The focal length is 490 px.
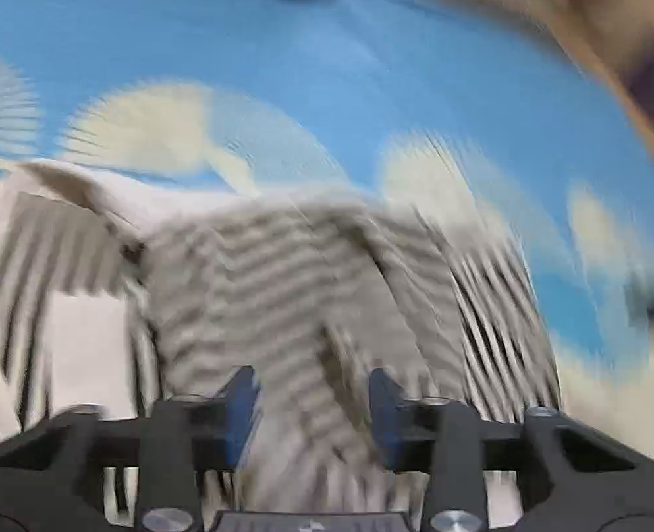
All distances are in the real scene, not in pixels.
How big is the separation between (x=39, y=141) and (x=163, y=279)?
0.181 meters

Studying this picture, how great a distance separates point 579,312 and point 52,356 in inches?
19.61

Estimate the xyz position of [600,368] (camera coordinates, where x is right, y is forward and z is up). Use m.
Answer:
(0.288, 0.452, -0.108)

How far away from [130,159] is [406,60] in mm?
447

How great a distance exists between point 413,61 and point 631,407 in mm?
541

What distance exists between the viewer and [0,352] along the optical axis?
239mm

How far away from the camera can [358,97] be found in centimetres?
55.1

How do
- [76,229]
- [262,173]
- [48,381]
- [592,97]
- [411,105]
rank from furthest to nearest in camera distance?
[592,97] → [411,105] → [262,173] → [76,229] → [48,381]

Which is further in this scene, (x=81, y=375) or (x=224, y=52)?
(x=224, y=52)

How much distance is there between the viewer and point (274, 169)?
0.432m

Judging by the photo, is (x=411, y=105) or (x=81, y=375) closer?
(x=81, y=375)

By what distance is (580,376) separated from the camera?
43.3cm

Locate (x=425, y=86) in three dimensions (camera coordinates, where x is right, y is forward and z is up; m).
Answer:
(0.136, 0.634, 0.246)

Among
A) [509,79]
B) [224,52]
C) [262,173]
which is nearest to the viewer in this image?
[262,173]

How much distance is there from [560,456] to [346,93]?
530mm

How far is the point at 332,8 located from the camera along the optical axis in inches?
26.65

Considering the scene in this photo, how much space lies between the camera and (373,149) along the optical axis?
1.655 ft

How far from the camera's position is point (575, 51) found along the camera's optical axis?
1.127 m

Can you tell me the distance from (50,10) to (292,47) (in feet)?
0.999

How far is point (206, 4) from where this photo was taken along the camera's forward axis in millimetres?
560

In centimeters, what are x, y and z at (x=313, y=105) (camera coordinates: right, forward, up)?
(-1.5, 51.1, 17.2)

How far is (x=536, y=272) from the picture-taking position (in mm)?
493

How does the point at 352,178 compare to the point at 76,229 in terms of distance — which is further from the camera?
the point at 352,178
